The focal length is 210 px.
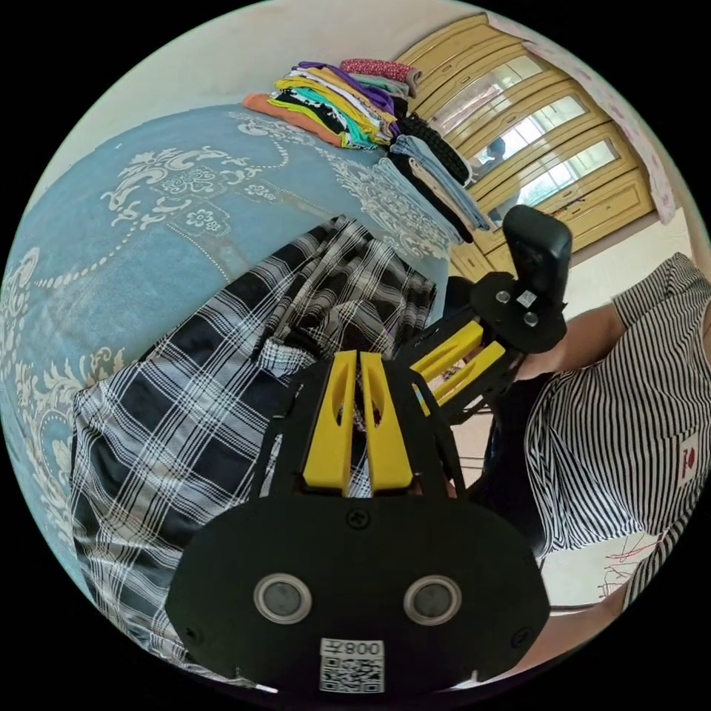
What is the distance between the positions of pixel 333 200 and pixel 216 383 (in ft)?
1.516

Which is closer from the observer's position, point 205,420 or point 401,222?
point 205,420

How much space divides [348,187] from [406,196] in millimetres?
320

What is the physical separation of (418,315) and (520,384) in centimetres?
32.6

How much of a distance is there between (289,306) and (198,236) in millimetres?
194

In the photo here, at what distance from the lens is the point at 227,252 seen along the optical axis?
0.793ft

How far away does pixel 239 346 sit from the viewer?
21.4 cm

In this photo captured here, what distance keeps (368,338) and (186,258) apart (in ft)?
0.969

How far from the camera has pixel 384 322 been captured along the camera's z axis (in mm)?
338

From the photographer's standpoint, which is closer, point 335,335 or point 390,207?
point 335,335

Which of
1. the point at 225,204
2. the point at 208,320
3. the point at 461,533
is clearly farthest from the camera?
the point at 225,204

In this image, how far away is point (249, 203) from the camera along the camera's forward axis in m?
0.281

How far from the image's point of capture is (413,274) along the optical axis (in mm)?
428

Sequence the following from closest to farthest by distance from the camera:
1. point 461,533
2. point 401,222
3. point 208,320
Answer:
1. point 461,533
2. point 208,320
3. point 401,222

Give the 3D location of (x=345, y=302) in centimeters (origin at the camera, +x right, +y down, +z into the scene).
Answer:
(-2.0, -9.2, 30.8)

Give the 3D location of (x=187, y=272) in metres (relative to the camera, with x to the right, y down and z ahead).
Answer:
(-0.229, -0.121, 0.205)

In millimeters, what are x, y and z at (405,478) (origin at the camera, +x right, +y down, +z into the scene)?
(16, 39, 62)

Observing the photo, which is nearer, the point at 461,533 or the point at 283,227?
the point at 461,533

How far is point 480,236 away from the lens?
153.9 centimetres

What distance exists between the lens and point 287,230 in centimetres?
30.7

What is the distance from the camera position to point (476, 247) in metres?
1.644

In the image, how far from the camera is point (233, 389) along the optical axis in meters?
0.203

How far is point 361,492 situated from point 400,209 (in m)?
0.747
